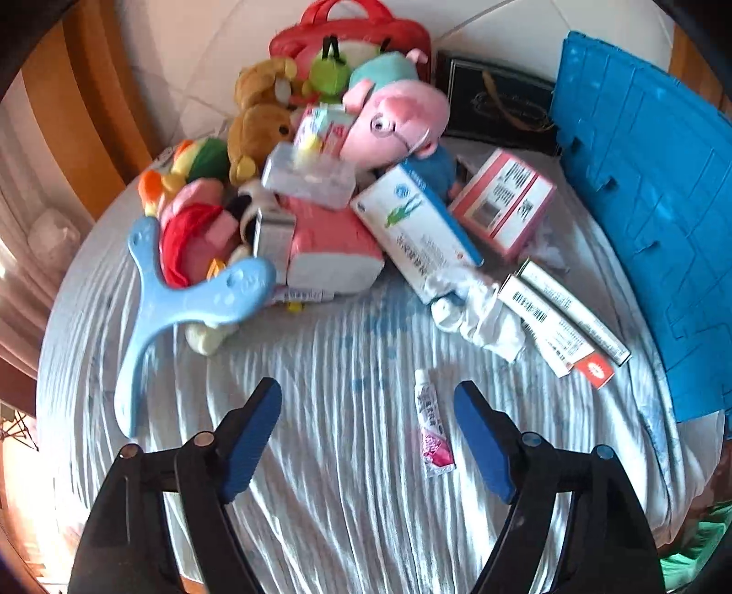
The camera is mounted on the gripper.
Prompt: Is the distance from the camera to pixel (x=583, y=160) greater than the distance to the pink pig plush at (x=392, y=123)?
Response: yes

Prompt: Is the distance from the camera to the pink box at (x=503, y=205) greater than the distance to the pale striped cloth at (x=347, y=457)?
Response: yes

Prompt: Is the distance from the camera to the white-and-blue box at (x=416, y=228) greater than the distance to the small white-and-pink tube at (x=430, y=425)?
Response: yes

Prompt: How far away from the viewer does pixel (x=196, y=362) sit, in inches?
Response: around 9.6 in

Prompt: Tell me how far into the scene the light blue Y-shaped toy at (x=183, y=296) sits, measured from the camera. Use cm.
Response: around 21.4 cm

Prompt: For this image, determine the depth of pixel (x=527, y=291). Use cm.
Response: around 21.1 cm

